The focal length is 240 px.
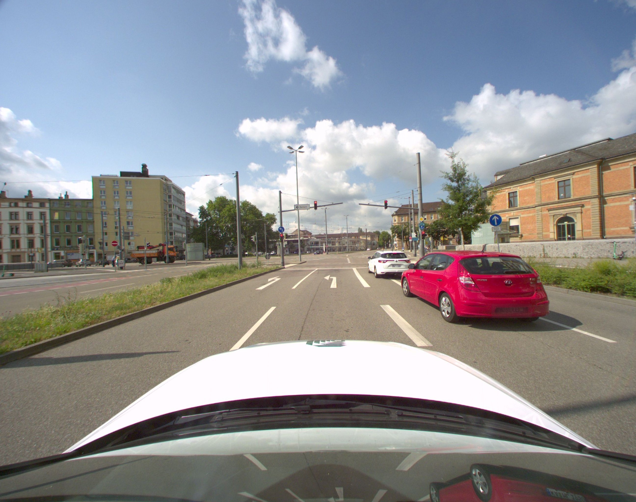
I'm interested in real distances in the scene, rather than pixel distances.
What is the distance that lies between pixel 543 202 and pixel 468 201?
28.6m

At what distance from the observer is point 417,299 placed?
704 cm

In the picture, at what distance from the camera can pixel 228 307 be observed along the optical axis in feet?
21.1

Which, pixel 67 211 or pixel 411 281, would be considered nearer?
pixel 411 281

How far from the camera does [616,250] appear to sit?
1611cm

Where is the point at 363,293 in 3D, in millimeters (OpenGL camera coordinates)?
(1417, -1479, -8197)

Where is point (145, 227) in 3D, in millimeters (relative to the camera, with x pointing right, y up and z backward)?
(-48047, 5988, -64452)

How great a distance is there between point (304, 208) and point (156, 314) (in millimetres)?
18212

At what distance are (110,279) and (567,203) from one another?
4994 cm

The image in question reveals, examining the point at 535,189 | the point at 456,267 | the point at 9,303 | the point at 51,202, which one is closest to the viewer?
the point at 456,267

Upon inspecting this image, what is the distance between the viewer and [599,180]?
28.9 meters

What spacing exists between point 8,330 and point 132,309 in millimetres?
1904

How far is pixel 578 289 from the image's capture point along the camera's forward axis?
748cm

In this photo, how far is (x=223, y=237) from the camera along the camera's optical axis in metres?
75.4

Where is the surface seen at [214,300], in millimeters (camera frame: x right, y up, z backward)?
(-3326, -1559, -7349)

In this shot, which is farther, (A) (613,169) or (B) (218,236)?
(B) (218,236)

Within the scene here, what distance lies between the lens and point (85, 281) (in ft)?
53.7

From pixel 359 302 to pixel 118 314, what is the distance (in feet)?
19.5

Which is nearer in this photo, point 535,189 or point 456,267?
point 456,267

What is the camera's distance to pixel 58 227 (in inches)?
2370

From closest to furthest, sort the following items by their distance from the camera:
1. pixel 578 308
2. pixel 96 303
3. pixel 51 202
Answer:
pixel 578 308
pixel 96 303
pixel 51 202

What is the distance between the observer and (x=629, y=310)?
5.47 m

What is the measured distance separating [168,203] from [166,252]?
34.4m
